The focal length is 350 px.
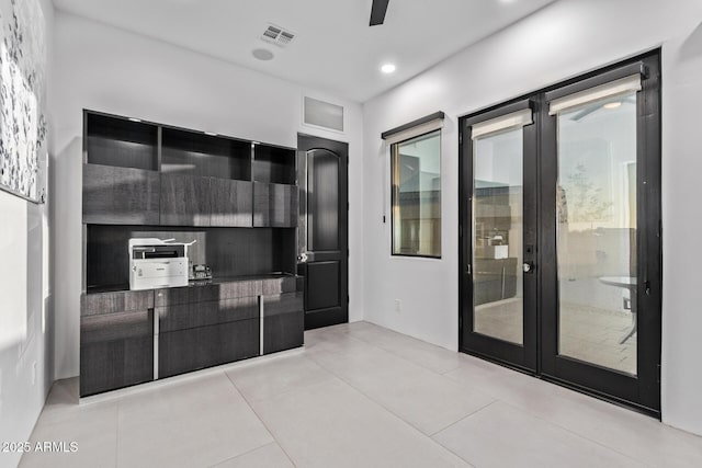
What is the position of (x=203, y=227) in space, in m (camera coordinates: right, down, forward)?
(-1.52, -0.07, 3.60)

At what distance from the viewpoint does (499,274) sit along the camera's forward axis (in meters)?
3.34

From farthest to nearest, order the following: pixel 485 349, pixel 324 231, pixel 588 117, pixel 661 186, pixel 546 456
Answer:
1. pixel 324 231
2. pixel 485 349
3. pixel 588 117
4. pixel 661 186
5. pixel 546 456

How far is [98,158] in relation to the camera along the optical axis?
3125 mm

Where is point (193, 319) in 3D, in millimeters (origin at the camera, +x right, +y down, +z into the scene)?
(-1360, 739, 3010)

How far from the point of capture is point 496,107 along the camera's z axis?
3350 millimetres

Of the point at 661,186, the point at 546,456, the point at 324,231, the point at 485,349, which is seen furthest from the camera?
the point at 324,231

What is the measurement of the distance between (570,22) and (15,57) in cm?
366

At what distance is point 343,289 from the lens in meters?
4.79

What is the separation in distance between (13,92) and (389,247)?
3.65 meters

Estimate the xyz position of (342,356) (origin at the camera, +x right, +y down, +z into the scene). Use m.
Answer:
(-0.08, 1.24, 3.52)

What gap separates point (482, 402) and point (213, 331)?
229 cm

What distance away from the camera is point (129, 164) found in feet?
10.7

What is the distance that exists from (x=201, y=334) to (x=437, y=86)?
350cm

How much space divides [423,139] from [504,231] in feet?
4.93

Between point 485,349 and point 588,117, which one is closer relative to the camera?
point 588,117

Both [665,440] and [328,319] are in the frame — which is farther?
[328,319]

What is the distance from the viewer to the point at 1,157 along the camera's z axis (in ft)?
5.03

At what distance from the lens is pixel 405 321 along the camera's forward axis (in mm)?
4273

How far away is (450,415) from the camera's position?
7.81 ft

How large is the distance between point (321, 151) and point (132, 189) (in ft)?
7.80

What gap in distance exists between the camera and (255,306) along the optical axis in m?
3.35

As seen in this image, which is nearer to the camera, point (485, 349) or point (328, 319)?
point (485, 349)
